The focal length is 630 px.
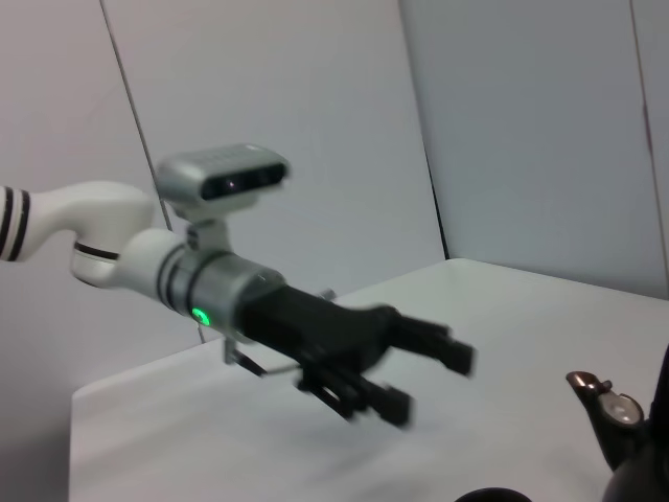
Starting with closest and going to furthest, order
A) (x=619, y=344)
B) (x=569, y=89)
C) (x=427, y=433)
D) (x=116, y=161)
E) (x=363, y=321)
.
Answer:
1. (x=363, y=321)
2. (x=427, y=433)
3. (x=619, y=344)
4. (x=569, y=89)
5. (x=116, y=161)

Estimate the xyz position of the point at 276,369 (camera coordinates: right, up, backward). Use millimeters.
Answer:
(-72, -130, -697)

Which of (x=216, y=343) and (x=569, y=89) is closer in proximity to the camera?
(x=569, y=89)

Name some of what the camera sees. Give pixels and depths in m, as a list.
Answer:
- spout (596, 392): 0.340 m

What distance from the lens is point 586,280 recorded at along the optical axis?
2.593 feet

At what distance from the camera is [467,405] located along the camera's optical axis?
554 mm

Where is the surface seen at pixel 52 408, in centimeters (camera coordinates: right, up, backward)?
(-37.1, -20.2, -82.2)

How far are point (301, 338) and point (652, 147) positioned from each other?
0.45m

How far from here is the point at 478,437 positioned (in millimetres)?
500

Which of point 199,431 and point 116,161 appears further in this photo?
point 116,161

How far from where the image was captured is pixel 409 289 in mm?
923

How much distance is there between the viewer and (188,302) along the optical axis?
47.7 centimetres

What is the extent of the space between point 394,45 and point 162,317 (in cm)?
52.3

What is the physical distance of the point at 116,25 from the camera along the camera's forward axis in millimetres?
799

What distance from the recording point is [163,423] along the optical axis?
0.66m

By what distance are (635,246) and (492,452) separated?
0.35 metres

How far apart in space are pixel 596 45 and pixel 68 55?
2.012 ft

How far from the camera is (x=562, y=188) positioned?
0.78 m
